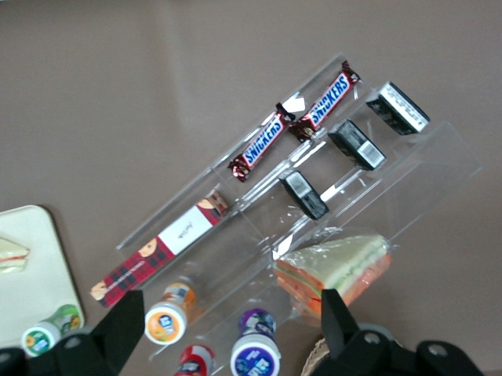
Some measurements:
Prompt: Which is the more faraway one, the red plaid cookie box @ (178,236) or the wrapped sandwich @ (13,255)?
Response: The wrapped sandwich

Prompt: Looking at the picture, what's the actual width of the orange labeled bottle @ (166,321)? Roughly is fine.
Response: 5 cm

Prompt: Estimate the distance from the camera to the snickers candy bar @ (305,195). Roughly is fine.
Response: 40 cm

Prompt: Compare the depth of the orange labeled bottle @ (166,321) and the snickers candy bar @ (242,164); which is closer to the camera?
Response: The orange labeled bottle

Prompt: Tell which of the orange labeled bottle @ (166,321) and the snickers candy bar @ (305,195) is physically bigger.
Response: The orange labeled bottle

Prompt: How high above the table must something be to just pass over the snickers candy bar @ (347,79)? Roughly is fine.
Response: 5 cm

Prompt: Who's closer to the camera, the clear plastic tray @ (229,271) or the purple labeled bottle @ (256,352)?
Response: The purple labeled bottle

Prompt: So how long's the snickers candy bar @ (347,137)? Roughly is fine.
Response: 7 cm

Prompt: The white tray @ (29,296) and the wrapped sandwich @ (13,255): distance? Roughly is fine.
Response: 9 cm

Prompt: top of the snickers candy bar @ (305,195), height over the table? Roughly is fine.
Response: 14 cm

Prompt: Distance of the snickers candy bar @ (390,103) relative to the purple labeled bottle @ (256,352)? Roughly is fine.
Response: 34 cm

